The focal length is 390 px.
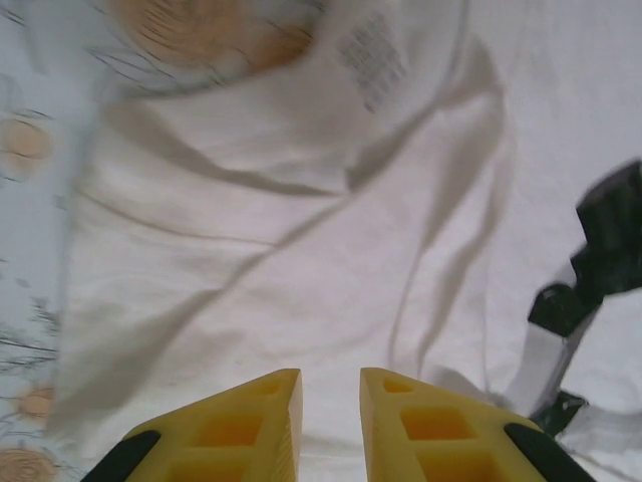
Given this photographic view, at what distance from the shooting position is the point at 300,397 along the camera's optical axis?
87 mm

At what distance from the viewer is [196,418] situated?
0.222 feet

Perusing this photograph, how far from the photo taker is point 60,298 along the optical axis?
14.4 centimetres

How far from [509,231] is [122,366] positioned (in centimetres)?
17.7

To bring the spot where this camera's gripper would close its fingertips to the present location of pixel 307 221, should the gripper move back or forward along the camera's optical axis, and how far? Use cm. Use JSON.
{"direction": "forward", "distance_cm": 6.0}

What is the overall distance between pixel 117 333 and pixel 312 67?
12.5 centimetres

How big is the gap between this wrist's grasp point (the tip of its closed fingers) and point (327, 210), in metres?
0.076

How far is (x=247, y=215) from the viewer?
147 millimetres

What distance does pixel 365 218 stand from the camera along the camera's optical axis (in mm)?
158

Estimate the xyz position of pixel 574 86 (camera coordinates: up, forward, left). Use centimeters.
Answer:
(6.3, 15.6, -10.1)

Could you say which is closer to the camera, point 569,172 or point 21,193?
point 21,193

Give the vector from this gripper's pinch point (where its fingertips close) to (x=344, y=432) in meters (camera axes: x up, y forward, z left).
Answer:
(-0.065, 0.109, -0.009)

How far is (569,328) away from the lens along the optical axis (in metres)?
0.210

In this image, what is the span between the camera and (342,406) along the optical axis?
195mm

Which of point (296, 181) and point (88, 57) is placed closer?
point (88, 57)

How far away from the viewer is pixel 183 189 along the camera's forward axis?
13.8 centimetres

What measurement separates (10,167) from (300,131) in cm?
9.5

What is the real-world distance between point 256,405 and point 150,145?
0.318 ft

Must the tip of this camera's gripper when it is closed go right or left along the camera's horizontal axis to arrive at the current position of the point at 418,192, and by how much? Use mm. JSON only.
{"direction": "right", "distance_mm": 37}

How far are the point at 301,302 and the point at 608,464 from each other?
10.62 inches

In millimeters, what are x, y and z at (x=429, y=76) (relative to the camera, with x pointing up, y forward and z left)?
(60, 142, -39)

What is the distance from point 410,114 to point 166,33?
0.286 ft

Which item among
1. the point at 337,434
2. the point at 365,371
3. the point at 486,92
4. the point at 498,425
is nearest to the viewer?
the point at 498,425

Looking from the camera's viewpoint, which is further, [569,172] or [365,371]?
[569,172]

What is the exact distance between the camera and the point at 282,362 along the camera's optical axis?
0.579 ft

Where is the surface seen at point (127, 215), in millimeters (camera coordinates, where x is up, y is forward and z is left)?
(9, 138, 70)

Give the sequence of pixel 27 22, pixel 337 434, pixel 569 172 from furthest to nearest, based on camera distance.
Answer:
1. pixel 337 434
2. pixel 569 172
3. pixel 27 22
